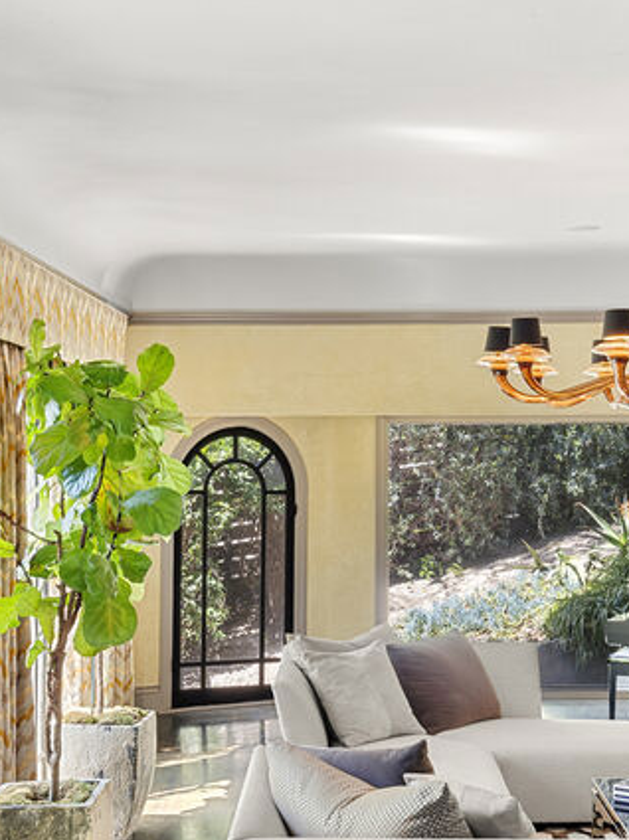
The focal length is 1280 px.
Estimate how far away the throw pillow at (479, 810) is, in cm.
322.3
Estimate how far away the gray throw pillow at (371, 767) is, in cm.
361.3
